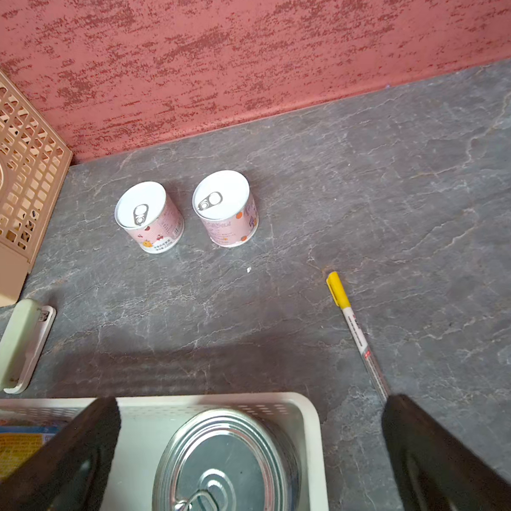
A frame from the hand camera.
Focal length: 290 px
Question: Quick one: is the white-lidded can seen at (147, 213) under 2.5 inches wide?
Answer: No.

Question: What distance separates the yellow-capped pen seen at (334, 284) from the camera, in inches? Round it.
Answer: 13

